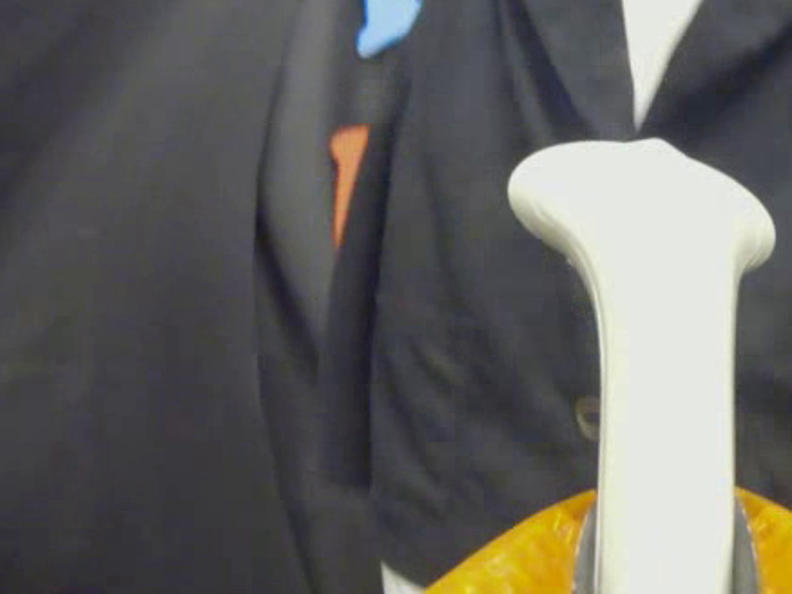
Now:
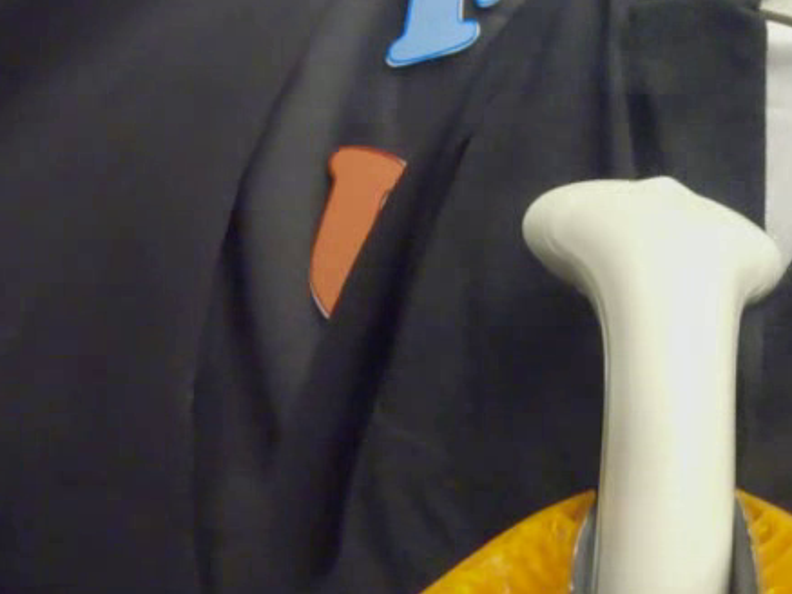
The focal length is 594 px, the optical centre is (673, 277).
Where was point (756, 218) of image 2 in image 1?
[624, 87]
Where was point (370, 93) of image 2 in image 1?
[352, 83]
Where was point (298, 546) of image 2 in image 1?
[346, 425]
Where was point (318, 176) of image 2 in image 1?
[323, 166]
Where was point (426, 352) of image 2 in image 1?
[409, 238]
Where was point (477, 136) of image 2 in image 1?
[416, 80]
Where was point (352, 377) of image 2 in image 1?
[363, 275]
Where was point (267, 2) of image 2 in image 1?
[236, 29]
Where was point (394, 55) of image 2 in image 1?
[363, 46]
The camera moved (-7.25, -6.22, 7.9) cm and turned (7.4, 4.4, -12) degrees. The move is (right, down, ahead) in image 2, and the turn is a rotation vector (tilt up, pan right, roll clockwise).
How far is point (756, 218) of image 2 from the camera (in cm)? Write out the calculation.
Match in image 1: (624, 87)
Lens distortion: too large to triangulate
Depth by eye: about 28.0 cm
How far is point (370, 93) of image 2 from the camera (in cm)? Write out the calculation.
Match in image 1: (352, 83)
Lens distortion: too large to triangulate
Depth by eye: about 82.6 cm
